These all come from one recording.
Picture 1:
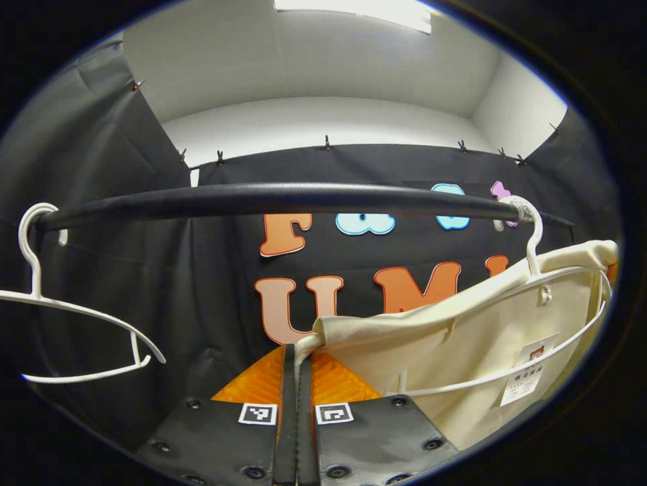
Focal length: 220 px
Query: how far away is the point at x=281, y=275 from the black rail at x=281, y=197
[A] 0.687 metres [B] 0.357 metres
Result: [A] 0.687 metres
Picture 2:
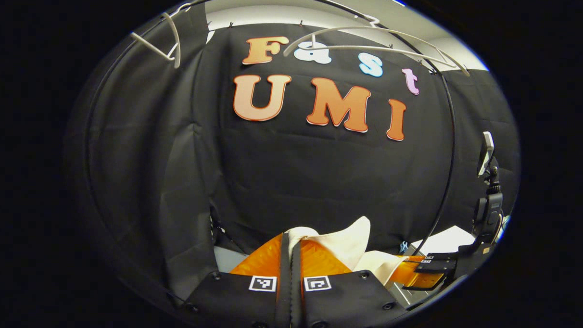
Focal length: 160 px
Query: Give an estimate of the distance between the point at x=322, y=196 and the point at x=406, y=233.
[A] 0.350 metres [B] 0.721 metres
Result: [B] 0.721 metres
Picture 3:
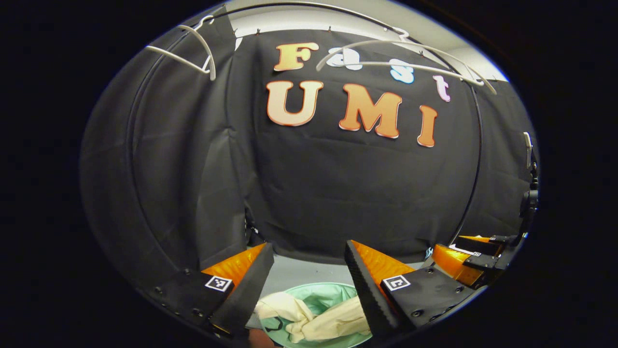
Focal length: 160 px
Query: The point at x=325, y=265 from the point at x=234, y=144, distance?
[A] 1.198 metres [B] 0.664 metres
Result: [A] 1.198 metres
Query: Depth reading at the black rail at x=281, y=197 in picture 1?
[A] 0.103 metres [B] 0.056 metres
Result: [A] 0.103 metres
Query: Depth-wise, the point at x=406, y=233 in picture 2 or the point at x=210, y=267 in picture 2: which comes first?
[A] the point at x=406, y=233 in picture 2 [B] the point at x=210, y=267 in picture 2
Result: [B] the point at x=210, y=267 in picture 2
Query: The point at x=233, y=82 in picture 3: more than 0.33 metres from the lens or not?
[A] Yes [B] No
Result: [A] Yes
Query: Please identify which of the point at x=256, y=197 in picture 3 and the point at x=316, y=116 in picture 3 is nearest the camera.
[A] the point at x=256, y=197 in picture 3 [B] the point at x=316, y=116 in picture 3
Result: [B] the point at x=316, y=116 in picture 3
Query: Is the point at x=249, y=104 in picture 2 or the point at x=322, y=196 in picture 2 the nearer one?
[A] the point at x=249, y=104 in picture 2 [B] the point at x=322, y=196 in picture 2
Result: [A] the point at x=249, y=104 in picture 2
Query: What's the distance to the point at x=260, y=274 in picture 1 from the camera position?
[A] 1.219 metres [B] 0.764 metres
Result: [B] 0.764 metres
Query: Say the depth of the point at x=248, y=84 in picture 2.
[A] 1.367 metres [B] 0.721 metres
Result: [B] 0.721 metres
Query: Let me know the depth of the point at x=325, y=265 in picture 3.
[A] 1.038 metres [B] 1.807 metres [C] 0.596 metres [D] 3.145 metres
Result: [A] 1.038 metres
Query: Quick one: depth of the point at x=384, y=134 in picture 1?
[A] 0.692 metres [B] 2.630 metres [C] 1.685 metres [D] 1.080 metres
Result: [C] 1.685 metres
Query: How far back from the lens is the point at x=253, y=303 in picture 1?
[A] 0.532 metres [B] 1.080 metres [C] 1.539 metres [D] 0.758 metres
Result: [D] 0.758 metres
